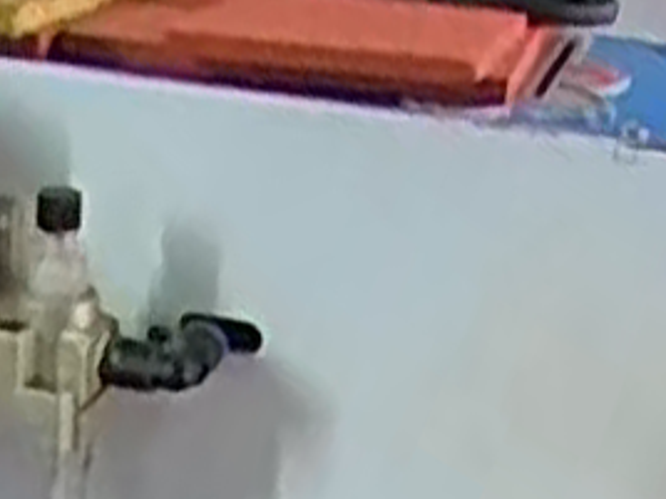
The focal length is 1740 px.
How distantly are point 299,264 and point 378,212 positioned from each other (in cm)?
2.9

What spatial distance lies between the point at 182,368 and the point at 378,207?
7.1cm

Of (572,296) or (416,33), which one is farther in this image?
(416,33)

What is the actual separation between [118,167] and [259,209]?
44mm

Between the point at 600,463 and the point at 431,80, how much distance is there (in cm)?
12.0

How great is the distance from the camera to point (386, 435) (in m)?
0.515

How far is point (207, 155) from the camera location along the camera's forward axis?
499mm

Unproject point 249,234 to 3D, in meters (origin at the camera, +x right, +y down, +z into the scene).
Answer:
(-0.024, -0.004, 0.506)

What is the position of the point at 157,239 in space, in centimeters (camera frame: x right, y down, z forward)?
(-5.1, -0.3, 51.3)

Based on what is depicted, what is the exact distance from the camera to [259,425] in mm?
524

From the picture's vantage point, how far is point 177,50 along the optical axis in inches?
20.01

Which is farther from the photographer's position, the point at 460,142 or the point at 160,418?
the point at 160,418

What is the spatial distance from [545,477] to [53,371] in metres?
0.144

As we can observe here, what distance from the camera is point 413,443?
51.3 cm

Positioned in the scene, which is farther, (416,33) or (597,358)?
(416,33)

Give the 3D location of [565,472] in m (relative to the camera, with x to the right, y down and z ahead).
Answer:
(0.067, 0.065, 0.501)

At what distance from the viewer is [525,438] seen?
503 millimetres

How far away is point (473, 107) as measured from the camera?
19.22 inches

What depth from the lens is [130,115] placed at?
50.3 cm

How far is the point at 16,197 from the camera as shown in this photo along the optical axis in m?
0.518

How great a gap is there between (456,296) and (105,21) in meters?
0.149
